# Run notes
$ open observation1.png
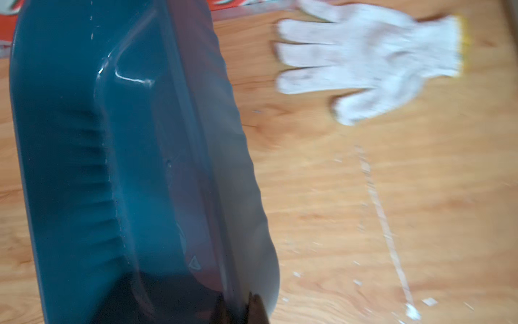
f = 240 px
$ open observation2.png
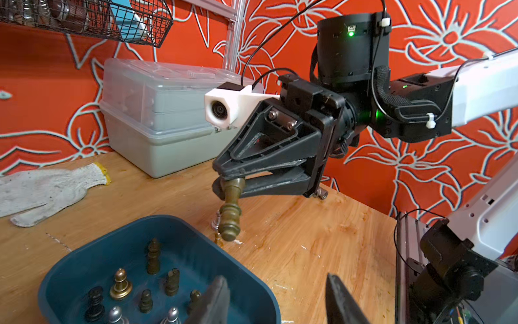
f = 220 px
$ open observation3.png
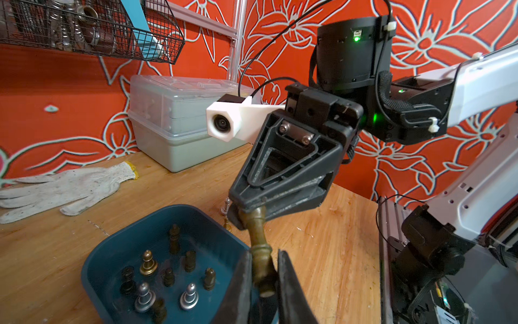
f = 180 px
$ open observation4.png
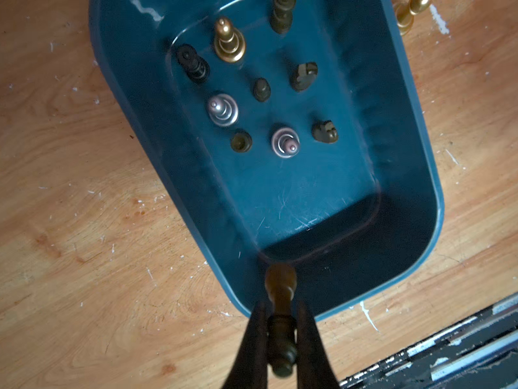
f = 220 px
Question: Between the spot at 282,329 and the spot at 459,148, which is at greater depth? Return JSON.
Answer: {"value": "spot at 459,148"}

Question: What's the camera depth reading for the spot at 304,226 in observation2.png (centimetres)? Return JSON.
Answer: {"value_cm": 50.6}

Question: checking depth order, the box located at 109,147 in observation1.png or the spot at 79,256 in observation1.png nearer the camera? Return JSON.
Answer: {"value": "spot at 79,256 in observation1.png"}

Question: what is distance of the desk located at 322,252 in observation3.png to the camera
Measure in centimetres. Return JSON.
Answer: {"value_cm": 39.4}

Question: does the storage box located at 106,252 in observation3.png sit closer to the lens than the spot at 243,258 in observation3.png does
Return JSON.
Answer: {"value": false}

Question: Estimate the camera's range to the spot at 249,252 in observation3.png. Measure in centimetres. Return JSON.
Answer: {"value_cm": 9.0}

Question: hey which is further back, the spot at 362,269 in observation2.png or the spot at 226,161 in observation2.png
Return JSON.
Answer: {"value": "spot at 362,269 in observation2.png"}

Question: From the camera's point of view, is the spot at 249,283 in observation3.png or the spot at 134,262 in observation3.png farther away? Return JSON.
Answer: {"value": "spot at 134,262 in observation3.png"}

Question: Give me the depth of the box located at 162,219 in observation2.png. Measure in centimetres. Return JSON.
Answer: {"value_cm": 35.3}

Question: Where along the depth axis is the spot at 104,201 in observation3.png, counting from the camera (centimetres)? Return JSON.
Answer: {"value_cm": 38.8}

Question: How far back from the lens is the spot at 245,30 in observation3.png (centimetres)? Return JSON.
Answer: {"value_cm": 79.1}

